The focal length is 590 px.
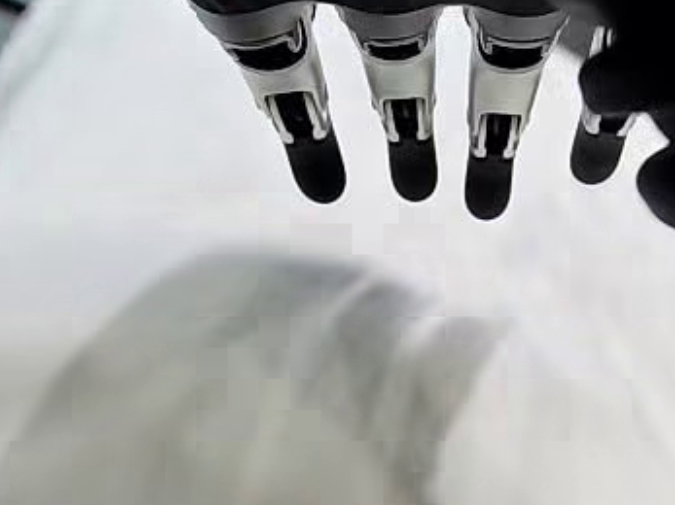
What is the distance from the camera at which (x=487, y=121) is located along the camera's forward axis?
0.159 m

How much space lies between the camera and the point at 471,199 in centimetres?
18.4

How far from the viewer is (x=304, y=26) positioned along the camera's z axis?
132mm

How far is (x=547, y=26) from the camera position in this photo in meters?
0.123

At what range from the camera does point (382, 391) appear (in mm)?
229

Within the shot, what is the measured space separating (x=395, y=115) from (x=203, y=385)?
0.117m

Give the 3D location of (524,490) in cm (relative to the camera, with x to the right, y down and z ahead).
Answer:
(7.3, 9.5, 21.7)

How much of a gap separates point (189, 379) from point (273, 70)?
0.120 metres

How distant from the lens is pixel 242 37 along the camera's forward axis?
0.128 m

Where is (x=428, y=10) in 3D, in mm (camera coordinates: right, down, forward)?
(20, -51, 127)

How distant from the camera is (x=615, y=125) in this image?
162 mm

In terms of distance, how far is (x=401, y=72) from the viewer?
0.155 metres

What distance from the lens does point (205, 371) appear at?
0.222 metres

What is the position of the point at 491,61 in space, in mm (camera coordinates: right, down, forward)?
(37, -46, 141)
